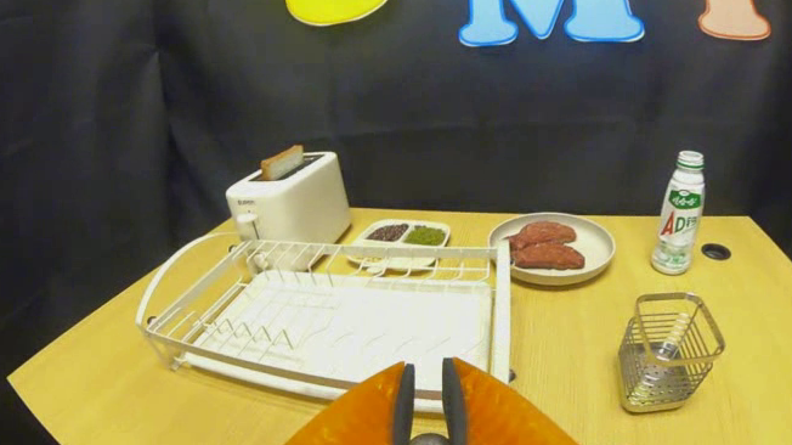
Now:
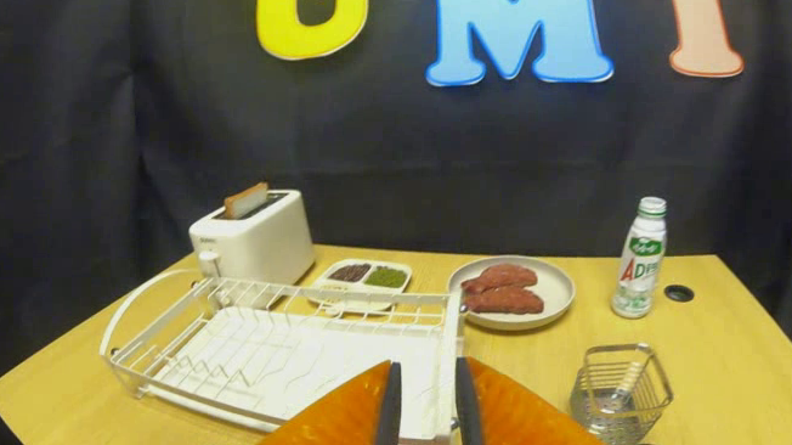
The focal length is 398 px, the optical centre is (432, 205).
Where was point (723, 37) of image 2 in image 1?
[749, 2]
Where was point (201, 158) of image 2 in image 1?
[232, 128]
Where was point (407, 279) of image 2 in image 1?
[446, 237]
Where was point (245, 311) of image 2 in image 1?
[285, 274]
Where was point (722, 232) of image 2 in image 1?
[755, 192]
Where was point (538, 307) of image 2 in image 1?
[579, 262]
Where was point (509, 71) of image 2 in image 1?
[542, 31]
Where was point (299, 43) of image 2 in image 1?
[329, 9]
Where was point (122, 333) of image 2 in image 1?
[158, 302]
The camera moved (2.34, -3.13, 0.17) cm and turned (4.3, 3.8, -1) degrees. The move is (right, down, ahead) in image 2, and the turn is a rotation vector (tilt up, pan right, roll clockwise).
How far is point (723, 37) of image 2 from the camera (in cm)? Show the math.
Same point in image 1: (749, 2)
Lens distortion: too large to triangulate
Depth by eye ~ 57.2 cm
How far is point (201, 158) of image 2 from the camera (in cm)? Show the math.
Same point in image 1: (232, 128)
Lens distortion: too large to triangulate
Depth by eye ~ 87.5 cm
